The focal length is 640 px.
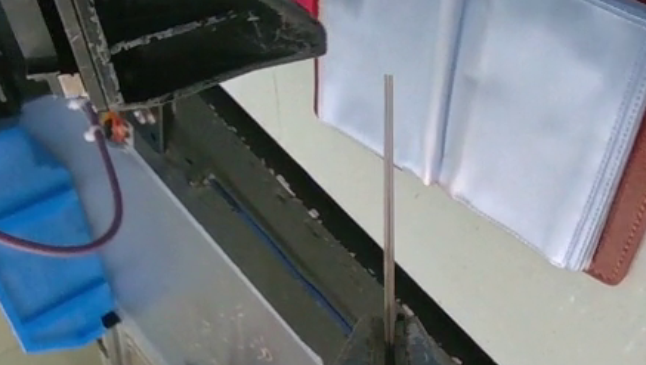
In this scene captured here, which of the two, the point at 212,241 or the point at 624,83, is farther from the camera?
the point at 212,241

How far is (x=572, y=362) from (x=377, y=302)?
0.396 feet

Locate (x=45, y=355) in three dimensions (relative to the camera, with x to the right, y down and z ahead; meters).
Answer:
(-0.723, 0.456, 1.709)

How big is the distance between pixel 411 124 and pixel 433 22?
44 mm

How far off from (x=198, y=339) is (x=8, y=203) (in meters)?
0.235

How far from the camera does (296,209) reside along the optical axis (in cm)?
37.1

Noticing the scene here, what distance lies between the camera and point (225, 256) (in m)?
0.478

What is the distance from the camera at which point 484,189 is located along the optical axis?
0.240 m

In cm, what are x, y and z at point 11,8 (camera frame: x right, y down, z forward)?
(-9.4, -5.2, 21.1)

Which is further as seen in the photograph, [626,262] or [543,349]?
[543,349]

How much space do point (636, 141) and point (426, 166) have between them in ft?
0.289

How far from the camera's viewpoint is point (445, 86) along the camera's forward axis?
234 millimetres

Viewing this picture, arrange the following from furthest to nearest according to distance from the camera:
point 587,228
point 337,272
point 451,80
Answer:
1. point 337,272
2. point 451,80
3. point 587,228

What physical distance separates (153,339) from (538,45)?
66.2cm

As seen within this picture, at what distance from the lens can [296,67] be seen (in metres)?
0.316

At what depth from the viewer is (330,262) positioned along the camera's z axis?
0.367 meters

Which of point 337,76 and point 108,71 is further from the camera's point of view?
point 337,76

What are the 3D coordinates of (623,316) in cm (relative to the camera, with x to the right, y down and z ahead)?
(11.3, 5.0, 22.4)

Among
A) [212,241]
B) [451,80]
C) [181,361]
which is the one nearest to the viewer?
[451,80]

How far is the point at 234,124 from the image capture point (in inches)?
15.34

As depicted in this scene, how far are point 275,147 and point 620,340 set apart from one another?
0.694 ft

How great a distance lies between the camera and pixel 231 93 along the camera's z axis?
0.376 meters

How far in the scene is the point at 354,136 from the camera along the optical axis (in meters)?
0.288
